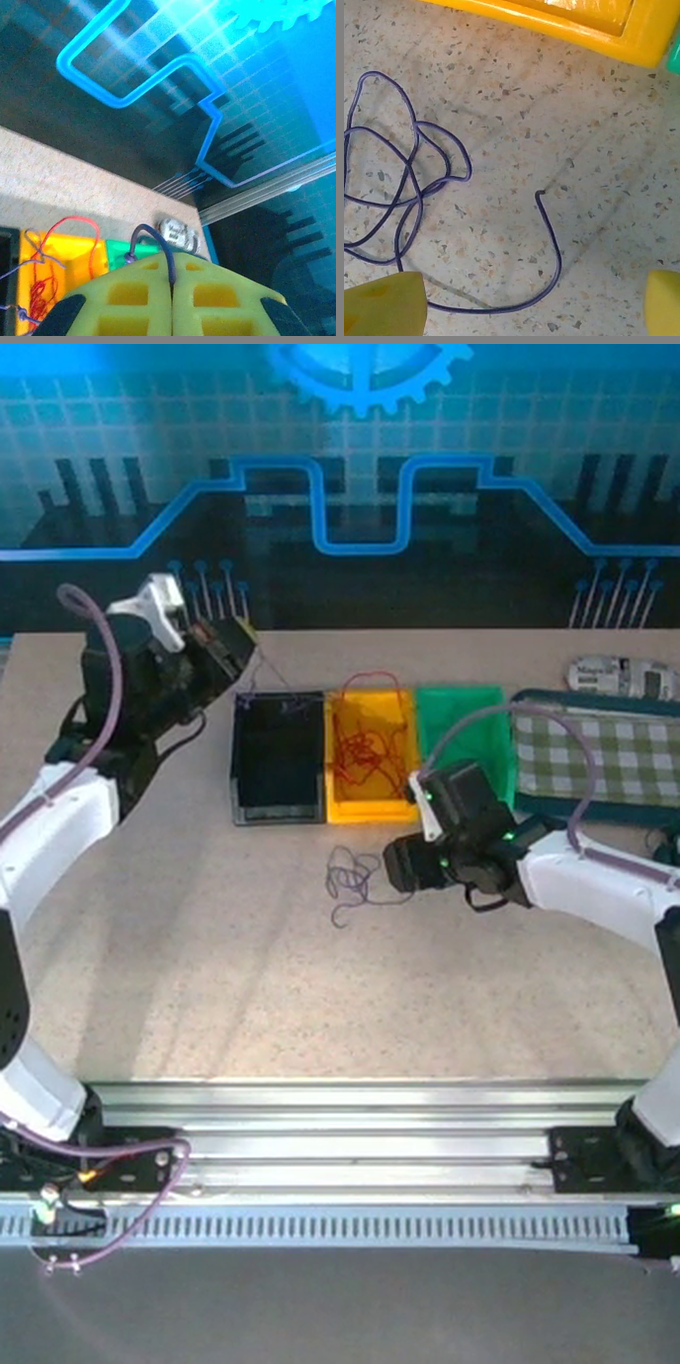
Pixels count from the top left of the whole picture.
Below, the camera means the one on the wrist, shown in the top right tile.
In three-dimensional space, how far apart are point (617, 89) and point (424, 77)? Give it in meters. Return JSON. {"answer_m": 0.086}
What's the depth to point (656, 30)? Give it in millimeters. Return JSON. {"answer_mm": 118}
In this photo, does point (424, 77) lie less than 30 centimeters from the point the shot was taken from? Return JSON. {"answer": true}
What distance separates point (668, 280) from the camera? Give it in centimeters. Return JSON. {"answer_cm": 8.2}
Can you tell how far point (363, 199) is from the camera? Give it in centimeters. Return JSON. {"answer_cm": 17.7}
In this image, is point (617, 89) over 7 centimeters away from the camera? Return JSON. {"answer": true}
